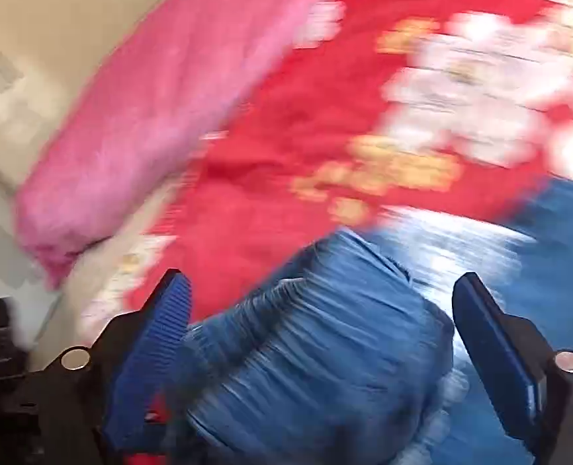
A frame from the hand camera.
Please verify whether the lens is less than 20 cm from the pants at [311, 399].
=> yes
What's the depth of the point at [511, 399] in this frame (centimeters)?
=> around 7.6 cm
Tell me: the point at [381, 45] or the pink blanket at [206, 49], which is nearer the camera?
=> the point at [381, 45]
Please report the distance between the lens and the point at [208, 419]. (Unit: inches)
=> around 5.2 in
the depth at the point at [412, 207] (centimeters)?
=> around 25.3 cm
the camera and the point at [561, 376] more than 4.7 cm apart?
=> yes
